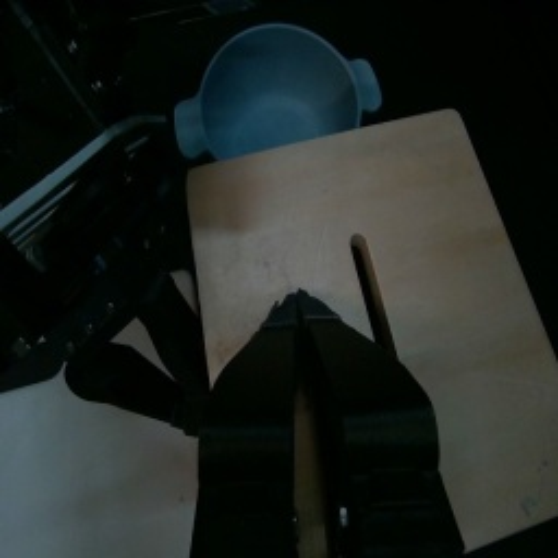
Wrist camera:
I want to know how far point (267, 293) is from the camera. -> 0.146 m.
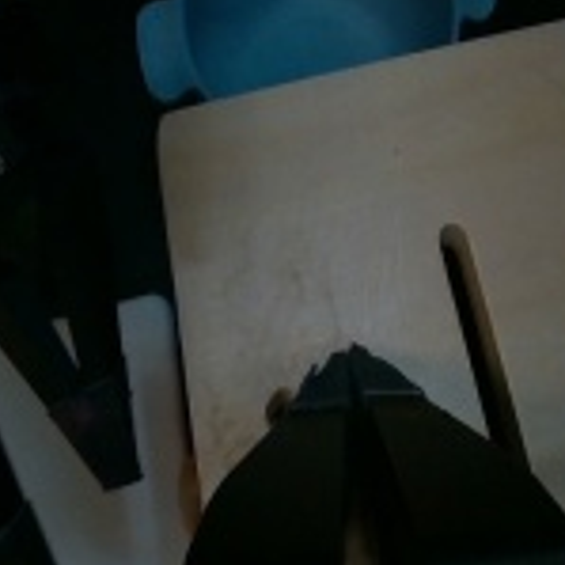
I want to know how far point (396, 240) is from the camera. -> 0.155 m.
